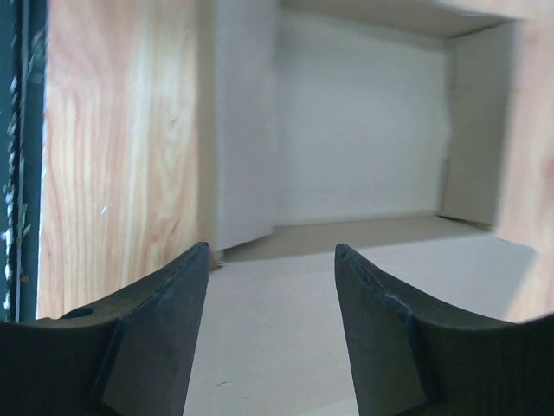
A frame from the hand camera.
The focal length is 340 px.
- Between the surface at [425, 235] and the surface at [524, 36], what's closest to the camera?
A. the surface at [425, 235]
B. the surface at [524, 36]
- A
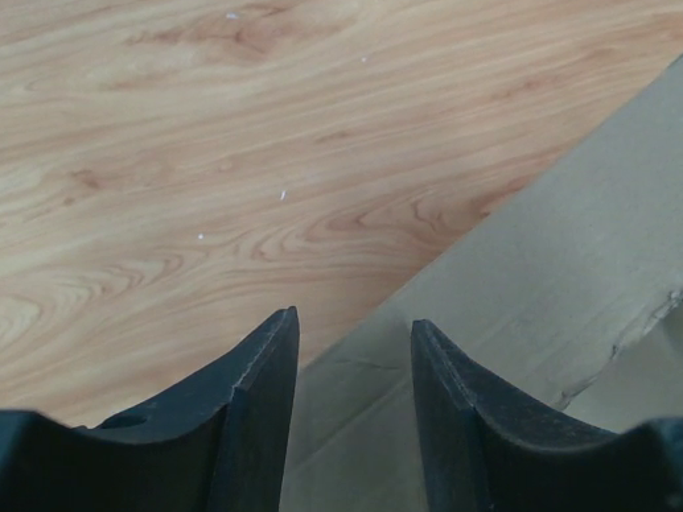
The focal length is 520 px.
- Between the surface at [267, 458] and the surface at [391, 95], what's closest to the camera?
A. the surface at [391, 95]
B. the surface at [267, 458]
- B
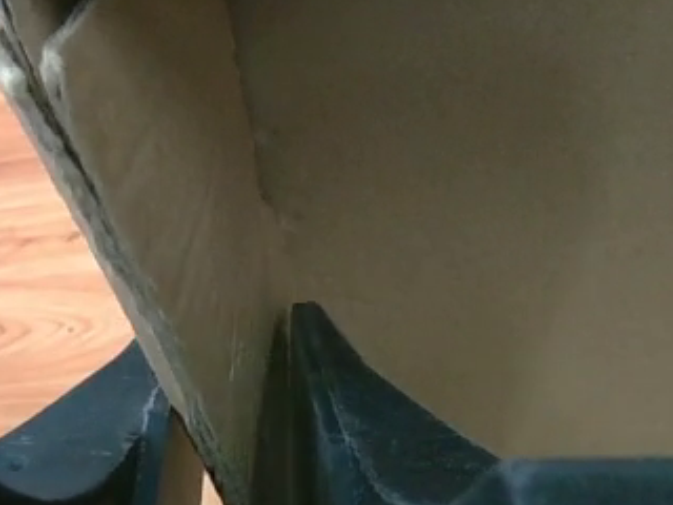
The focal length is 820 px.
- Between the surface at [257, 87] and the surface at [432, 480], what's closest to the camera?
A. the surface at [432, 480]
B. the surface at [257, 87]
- A
